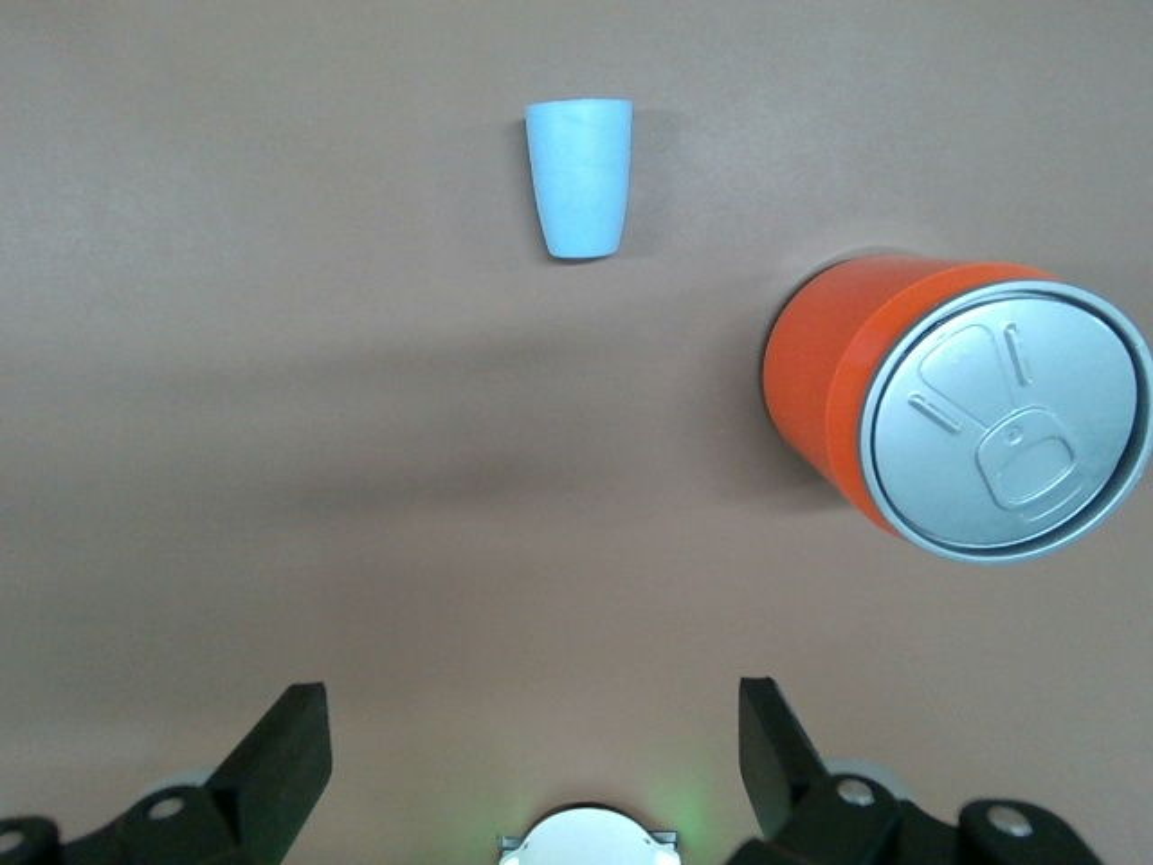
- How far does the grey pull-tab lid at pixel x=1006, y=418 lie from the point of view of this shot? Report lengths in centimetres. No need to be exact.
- The grey pull-tab lid at pixel x=1006, y=418 sits 39 centimetres from the camera.
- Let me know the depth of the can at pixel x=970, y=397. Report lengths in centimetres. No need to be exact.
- Relative to the camera, the can at pixel x=970, y=397 sits at a depth of 38 centimetres.
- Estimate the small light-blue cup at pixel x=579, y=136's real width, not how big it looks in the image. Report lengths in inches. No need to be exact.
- Side to side, the width of the small light-blue cup at pixel x=579, y=136 is about 3 inches.
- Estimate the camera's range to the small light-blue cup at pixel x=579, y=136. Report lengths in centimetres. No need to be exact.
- The small light-blue cup at pixel x=579, y=136 appears at a camera distance of 47 centimetres.
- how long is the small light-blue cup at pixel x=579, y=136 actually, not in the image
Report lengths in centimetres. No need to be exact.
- The real-world length of the small light-blue cup at pixel x=579, y=136 comes to approximately 11 centimetres.
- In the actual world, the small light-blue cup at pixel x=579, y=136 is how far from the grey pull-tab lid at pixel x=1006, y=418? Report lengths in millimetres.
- The straight-line distance between the small light-blue cup at pixel x=579, y=136 and the grey pull-tab lid at pixel x=1006, y=418 is 317 millimetres.
